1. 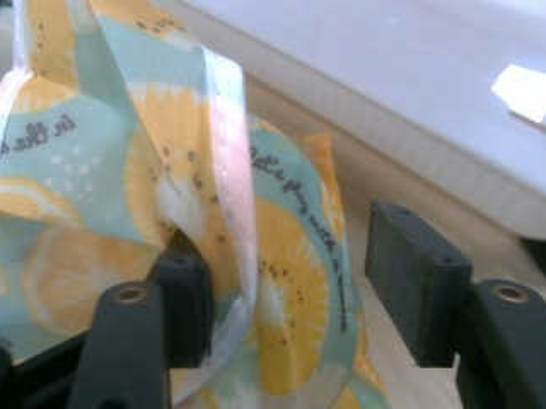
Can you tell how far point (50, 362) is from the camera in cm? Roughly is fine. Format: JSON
{"answer_cm": 6}
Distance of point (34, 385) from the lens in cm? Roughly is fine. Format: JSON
{"answer_cm": 6}
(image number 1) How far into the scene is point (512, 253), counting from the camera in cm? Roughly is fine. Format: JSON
{"answer_cm": 21}
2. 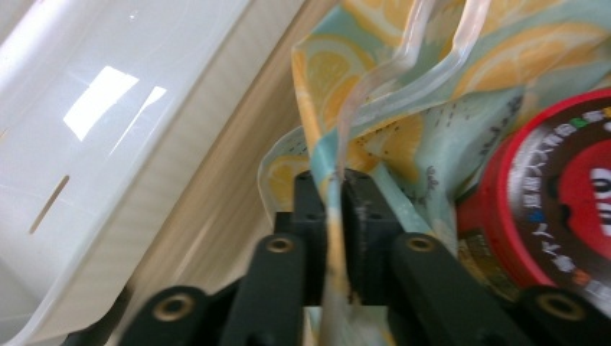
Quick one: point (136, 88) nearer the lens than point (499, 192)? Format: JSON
{"answer": false}
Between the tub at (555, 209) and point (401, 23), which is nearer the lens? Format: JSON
{"answer": "tub at (555, 209)"}
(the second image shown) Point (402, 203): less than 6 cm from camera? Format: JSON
{"answer": false}
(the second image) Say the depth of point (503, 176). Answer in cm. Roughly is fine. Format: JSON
{"answer_cm": 9}
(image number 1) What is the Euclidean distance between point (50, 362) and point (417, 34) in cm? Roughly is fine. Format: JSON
{"answer_cm": 29}
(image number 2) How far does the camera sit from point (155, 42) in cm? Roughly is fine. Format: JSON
{"answer_cm": 20}
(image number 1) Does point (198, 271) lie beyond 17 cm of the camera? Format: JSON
{"answer": false}
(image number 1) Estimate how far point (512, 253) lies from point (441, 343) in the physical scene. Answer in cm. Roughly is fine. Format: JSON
{"answer_cm": 16}
